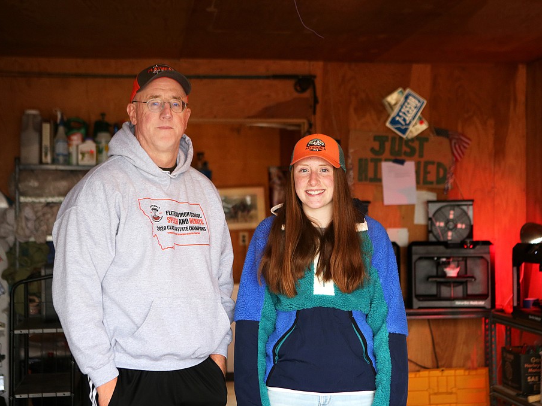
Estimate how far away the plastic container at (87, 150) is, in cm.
466.0
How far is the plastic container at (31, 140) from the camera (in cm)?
459.0
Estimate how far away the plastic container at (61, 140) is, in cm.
462.5
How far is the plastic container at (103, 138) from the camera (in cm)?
467.6
